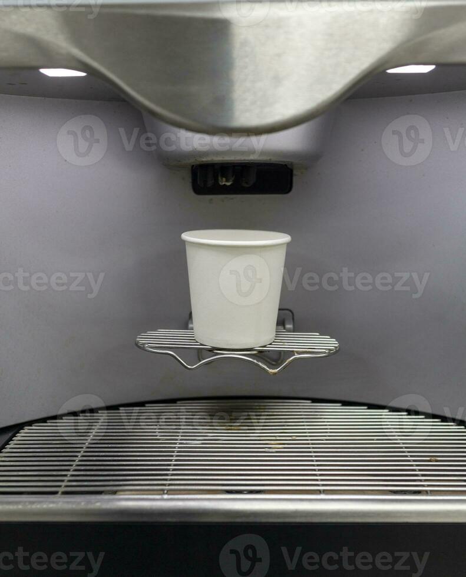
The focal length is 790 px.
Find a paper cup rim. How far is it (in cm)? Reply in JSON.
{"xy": [235, 238], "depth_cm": 50.3}
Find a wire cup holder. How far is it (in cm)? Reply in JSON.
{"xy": [254, 356], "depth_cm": 52.3}
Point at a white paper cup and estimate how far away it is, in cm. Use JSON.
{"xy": [234, 285], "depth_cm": 45.2}
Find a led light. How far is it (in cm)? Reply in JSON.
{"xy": [412, 69], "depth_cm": 43.6}
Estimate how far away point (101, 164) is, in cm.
52.1
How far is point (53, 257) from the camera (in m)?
0.530
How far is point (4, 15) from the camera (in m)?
0.385
